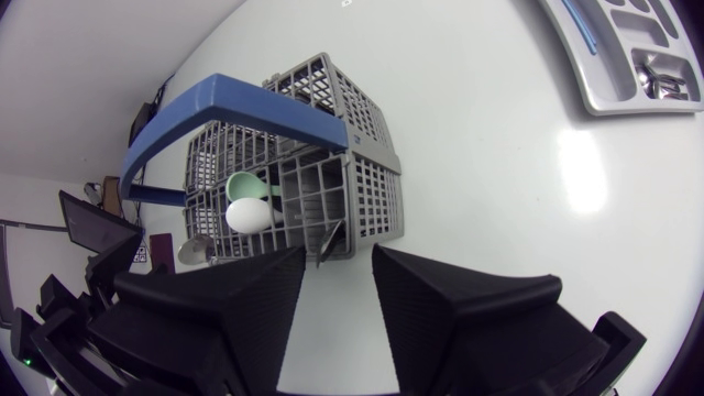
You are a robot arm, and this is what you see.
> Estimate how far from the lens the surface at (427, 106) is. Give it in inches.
9.6
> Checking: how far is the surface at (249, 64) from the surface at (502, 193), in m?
0.468
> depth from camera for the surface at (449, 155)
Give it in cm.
22.9
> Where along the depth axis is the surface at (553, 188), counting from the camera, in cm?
17.1
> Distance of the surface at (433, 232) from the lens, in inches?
9.1
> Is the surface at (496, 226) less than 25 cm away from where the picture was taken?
Yes
